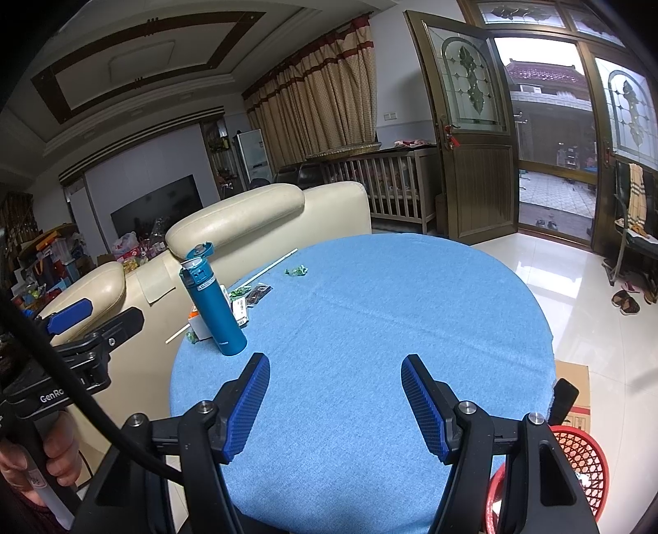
Guess how far the surface at 516,202 is from the lens. (in m) No need to be exact. Format: JSON
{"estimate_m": 1.9}
Where along the depth axis is the surface at 355,84, counting from the camera in m? No need to be exact. Format: JSON
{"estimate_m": 2.3}
From this vantage point, how far off is the surface at 199,397 in m? No need to be exact. Format: JSON
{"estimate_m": 0.4}
what is distance of the surface at 246,313 to the camera
(in m) No need to be exact. Format: JSON
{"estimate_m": 0.6}
